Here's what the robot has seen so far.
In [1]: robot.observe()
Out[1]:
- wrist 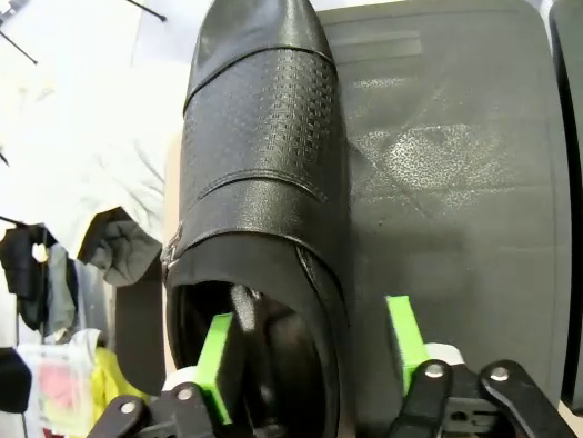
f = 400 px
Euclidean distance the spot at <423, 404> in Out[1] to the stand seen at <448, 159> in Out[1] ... 5.5 inches
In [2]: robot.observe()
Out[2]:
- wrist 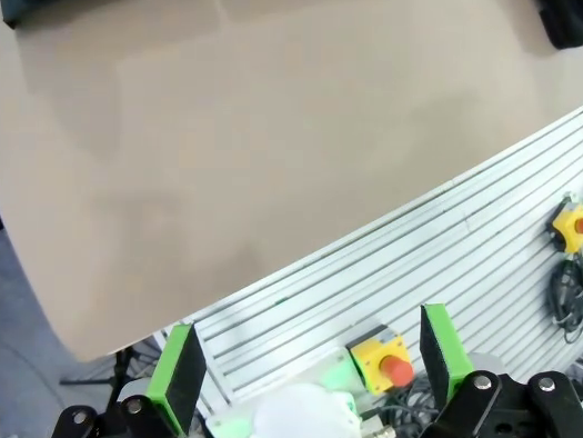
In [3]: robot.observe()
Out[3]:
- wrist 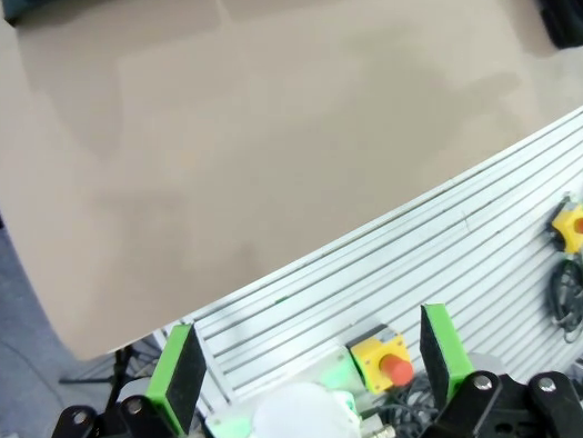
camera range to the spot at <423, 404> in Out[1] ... 3.5 inches
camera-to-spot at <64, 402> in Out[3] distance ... 45.4 inches
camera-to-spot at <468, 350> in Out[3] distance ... 26.7 inches
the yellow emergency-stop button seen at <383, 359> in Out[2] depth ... 21.9 inches
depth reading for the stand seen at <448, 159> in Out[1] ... 7.7 inches
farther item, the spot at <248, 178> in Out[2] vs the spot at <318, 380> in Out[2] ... The spot at <318, 380> in Out[2]
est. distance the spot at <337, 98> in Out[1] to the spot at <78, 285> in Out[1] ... 56.0 inches
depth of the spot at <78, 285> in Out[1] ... 52.0 inches
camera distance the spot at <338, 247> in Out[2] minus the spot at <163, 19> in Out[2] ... 8.6 inches
